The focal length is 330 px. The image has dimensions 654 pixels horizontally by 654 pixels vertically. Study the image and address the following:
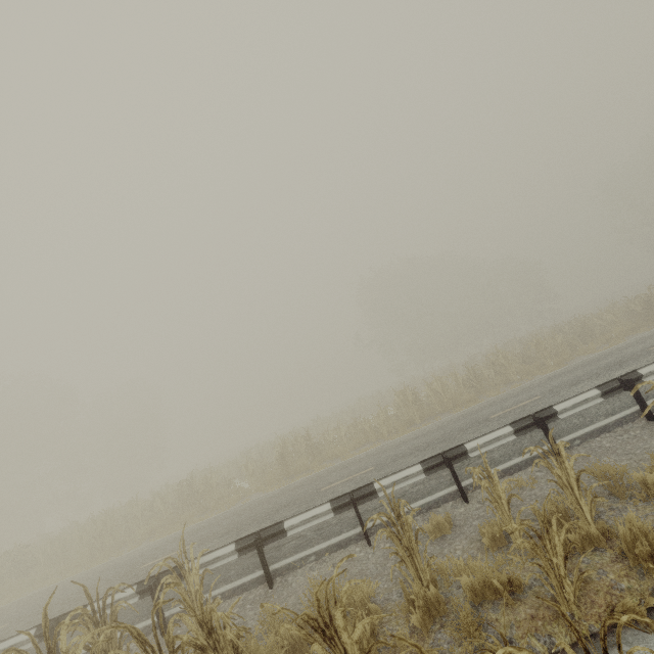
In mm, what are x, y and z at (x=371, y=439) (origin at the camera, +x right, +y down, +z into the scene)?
(2181, 5541, 16047)

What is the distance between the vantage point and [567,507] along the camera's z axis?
4895 mm

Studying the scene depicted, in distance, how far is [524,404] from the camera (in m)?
10.4

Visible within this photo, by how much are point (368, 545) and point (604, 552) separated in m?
3.64

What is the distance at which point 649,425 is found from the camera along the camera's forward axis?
632cm

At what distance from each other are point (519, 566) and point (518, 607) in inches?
21.8

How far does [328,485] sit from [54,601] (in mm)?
9063

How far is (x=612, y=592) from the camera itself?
11.1ft

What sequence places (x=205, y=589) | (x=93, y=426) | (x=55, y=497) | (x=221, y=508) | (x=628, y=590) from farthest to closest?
(x=93, y=426) → (x=55, y=497) → (x=221, y=508) → (x=205, y=589) → (x=628, y=590)

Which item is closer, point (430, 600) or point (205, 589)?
point (430, 600)

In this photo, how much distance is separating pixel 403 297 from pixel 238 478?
3074 centimetres

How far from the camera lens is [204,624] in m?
3.24

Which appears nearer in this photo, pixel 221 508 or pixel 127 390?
pixel 221 508

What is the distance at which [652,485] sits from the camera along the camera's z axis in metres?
4.23

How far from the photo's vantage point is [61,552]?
16.0 meters

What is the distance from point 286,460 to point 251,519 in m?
6.64

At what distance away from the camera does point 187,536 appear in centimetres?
1128

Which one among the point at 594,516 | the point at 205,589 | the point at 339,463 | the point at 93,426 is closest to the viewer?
the point at 594,516

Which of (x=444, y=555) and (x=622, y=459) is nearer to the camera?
(x=444, y=555)
